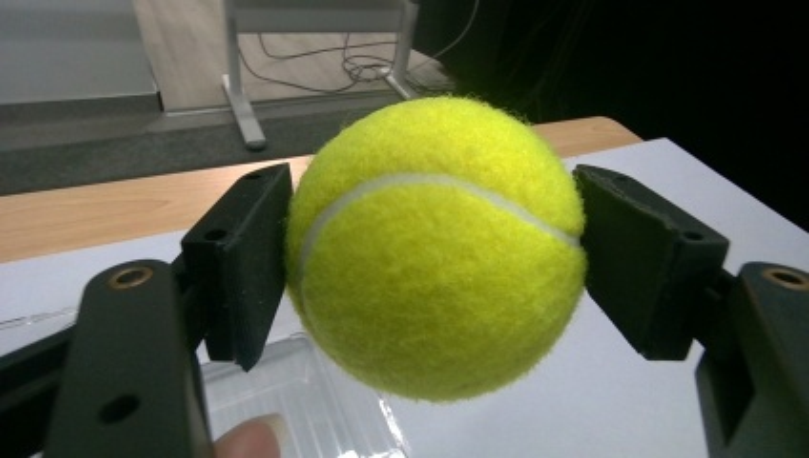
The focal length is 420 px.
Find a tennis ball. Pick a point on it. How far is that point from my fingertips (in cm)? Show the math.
Where the fingertips would meet: at (422, 211), depth ≈ 10.8 cm
Tennis ball: at (435, 262), depth ≈ 8.0 cm
Forward = object depth − fingertip depth = 8.0 − 10.8 = -2.8 cm
Right of the fingertips ≈ 0.1 cm
Down from the fingertips ≈ 1.1 cm
Distance = √(forward² + right² + down²) = √((-2.8)² + 0.1² + 1.1²) = 3.0 cm
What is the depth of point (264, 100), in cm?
178.6
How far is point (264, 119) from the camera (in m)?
1.69
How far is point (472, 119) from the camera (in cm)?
9.0
